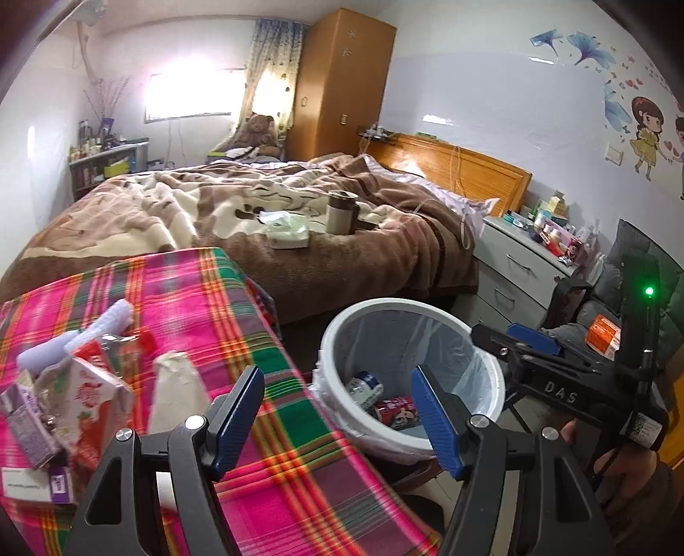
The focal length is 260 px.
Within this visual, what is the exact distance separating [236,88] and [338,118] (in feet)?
3.818

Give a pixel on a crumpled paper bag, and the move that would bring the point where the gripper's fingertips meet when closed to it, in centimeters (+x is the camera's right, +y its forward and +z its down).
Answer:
(173,394), offset (-13.8, 4.8, 4.4)

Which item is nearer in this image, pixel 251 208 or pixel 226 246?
pixel 226 246

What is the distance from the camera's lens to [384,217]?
923 millimetres

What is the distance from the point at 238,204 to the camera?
2.480ft

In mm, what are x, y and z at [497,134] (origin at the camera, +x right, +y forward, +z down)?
(893, 1067, -933)

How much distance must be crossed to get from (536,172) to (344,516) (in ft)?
4.957

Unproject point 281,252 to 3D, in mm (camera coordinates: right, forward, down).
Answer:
(-140, 618, -115)

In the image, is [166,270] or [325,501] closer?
[325,501]

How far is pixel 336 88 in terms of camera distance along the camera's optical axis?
1.565 metres

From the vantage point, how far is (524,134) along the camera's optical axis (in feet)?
3.039

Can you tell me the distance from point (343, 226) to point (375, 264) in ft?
0.479

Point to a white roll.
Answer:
(84,338)

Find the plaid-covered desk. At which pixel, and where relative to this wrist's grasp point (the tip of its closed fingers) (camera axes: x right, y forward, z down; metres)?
(240, 308), offset (-0.130, 0.197, -0.024)

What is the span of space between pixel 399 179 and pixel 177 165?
211.0 cm

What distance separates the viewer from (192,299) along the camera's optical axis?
12.70 inches

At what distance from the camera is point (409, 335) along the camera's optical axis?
412 mm

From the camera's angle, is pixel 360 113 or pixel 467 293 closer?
pixel 467 293

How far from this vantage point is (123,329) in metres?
0.243

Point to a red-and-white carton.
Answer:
(92, 398)

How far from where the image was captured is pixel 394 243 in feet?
2.500
